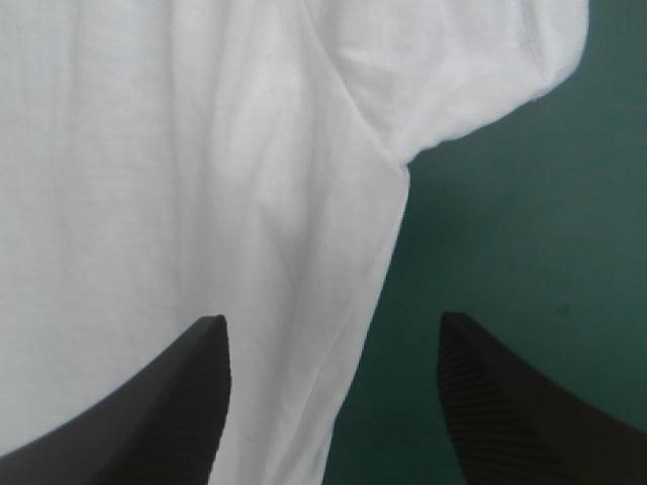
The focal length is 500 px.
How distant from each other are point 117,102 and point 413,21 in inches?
4.05

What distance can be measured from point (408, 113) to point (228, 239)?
0.075 m

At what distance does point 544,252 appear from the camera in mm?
176

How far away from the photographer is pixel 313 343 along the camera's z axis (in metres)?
0.175

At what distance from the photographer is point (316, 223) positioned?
170 millimetres

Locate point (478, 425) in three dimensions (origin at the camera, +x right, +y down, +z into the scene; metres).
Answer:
(0.029, 0.039, 0.095)

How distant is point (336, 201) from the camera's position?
0.549 ft

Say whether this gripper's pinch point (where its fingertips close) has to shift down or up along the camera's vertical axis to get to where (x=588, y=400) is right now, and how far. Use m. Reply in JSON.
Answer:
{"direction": "down", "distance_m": 0.035}

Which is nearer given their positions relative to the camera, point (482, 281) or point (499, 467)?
point (499, 467)

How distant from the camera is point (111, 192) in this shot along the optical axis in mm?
180

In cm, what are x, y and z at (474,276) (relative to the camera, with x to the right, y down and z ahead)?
(5.4, 2.1, 17.9)

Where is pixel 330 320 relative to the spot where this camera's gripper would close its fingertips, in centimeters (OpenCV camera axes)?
(0.1, 0.3, 5.1)

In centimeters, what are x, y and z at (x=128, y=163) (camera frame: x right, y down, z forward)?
(-6.8, -2.0, 17.7)

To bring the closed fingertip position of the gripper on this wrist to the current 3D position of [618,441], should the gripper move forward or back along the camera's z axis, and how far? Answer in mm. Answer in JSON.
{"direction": "back", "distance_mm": 55}

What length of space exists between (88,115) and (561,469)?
0.561 ft

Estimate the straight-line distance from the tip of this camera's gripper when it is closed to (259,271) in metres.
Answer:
0.060

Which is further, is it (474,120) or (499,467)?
(474,120)

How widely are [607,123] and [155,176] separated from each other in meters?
0.155

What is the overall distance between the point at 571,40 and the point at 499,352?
116mm

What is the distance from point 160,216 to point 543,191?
135 millimetres

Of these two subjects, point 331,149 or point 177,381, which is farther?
point 331,149

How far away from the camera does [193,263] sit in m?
0.180

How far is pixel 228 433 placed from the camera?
0.190m

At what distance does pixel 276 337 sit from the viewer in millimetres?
179

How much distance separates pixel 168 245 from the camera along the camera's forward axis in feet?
0.599
